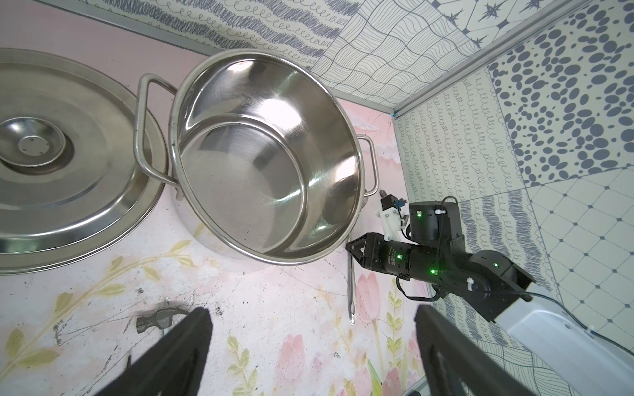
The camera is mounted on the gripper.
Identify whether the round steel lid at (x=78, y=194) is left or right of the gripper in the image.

I'd say left.

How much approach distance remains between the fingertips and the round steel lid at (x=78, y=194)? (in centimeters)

Roughly 18.5 centimeters.

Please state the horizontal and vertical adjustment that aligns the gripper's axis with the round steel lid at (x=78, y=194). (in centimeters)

It's 29.4 centimeters left and 3.9 centimeters down.

